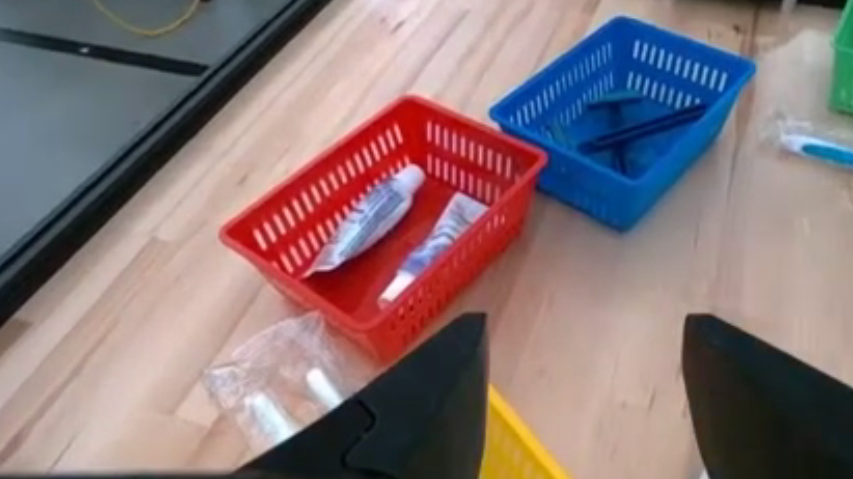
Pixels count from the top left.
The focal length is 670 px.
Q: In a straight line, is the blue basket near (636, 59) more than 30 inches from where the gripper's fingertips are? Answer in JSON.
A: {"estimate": false}
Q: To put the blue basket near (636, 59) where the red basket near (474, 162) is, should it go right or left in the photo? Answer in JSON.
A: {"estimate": "left"}
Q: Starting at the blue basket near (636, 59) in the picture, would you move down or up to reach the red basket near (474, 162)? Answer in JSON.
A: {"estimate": "down"}
